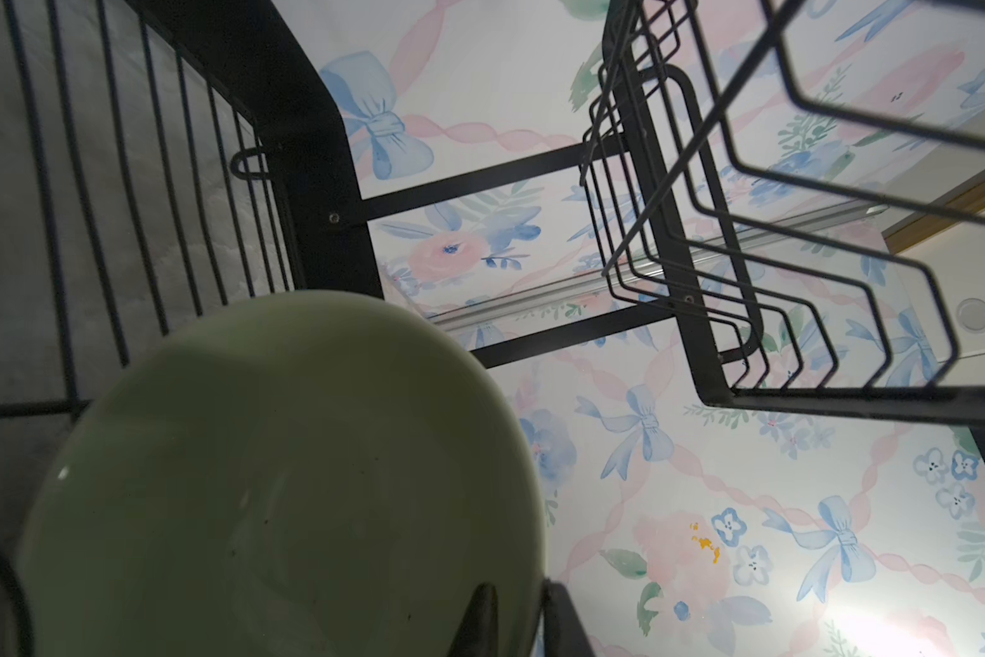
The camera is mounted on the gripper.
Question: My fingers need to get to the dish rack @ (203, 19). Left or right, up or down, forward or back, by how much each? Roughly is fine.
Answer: Left: 13 cm; up: 13 cm; forward: 15 cm

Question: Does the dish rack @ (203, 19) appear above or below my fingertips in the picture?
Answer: Above

